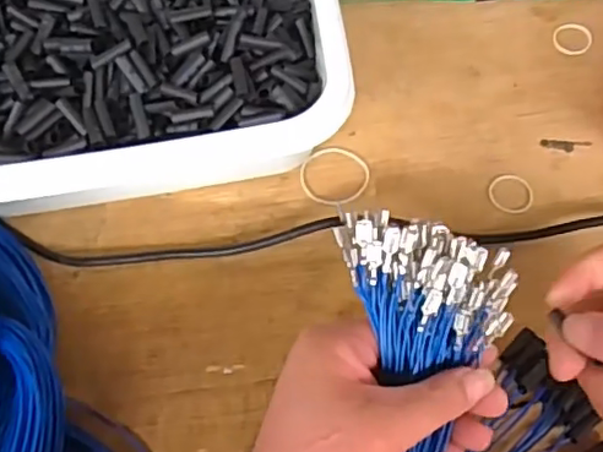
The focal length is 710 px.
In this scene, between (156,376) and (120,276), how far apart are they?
7.4 cm

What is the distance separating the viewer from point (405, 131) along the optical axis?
0.50m

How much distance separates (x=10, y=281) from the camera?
1.505 ft

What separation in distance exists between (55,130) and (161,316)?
0.13m

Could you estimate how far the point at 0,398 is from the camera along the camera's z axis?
42.0 cm

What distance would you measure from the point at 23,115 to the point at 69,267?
105mm

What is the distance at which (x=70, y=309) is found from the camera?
468mm

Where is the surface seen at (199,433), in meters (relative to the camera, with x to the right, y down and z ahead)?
(-0.059, 0.121, 0.424)

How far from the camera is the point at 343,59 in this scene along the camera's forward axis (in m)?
0.43

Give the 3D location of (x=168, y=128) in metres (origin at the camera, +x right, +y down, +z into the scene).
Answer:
(-0.078, -0.058, 0.426)

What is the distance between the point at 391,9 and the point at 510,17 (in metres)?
0.09

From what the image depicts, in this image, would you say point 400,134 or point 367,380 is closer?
point 367,380

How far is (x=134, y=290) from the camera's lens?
469 millimetres

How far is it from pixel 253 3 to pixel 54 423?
27.9 cm

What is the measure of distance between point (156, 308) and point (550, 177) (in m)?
0.28

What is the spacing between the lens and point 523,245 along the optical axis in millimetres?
447

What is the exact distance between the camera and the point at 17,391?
1.360 ft

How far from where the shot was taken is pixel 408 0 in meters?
0.56

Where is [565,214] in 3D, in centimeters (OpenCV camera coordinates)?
(17.4, -0.7, 45.7)
